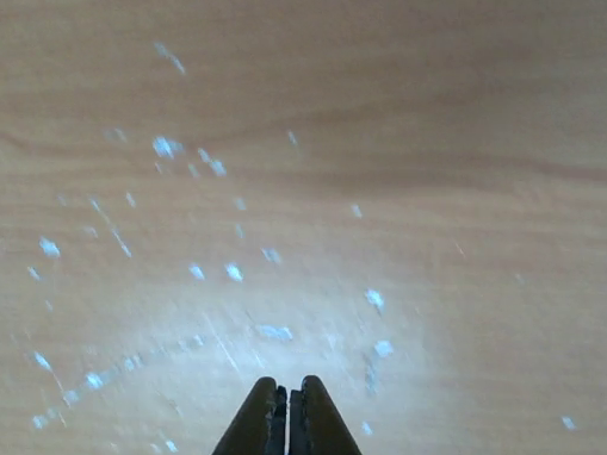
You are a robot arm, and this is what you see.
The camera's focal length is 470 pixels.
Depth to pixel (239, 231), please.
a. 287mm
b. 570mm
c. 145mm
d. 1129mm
c.
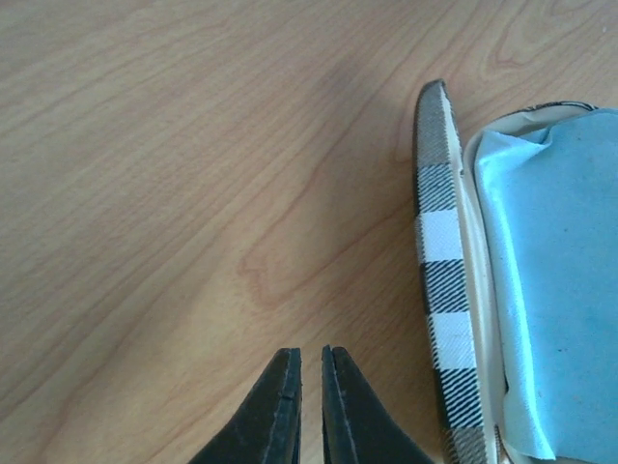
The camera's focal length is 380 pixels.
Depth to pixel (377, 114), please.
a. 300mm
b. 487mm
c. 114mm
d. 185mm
d.
